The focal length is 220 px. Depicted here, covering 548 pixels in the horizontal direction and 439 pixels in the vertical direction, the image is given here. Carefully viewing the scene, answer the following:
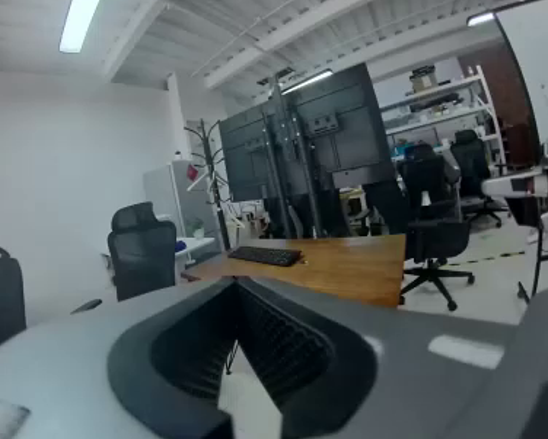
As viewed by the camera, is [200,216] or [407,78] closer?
[200,216]

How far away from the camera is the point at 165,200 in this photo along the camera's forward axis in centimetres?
206.6

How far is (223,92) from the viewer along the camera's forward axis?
325.0 cm

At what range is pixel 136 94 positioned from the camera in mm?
2158

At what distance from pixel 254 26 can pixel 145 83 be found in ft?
5.470

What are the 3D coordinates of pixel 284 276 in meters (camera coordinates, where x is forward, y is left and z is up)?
(0.896, -0.045, -0.228)

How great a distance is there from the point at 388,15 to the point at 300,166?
280.6 centimetres

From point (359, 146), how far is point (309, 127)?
0.303 meters

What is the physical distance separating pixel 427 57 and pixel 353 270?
395.7cm

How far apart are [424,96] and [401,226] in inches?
95.32

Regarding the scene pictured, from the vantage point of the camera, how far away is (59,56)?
119.4 cm

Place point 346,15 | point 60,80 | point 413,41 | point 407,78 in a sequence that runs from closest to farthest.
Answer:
point 60,80 → point 346,15 → point 413,41 → point 407,78

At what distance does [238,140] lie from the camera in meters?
1.583

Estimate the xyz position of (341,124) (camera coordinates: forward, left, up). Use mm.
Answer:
(1188, -407, 534)

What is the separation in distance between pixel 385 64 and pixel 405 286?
11.255 feet

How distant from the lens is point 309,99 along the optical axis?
4.077 ft

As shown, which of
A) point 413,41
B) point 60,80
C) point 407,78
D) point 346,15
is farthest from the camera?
point 407,78

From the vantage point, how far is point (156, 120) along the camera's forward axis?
240.2cm

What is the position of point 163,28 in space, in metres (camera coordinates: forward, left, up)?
(1.557, 1.106, 1.956)

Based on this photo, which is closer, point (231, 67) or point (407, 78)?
point (231, 67)

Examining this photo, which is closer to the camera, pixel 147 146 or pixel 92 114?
pixel 92 114

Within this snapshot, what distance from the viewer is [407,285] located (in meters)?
1.745

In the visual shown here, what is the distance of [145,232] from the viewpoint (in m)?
1.237
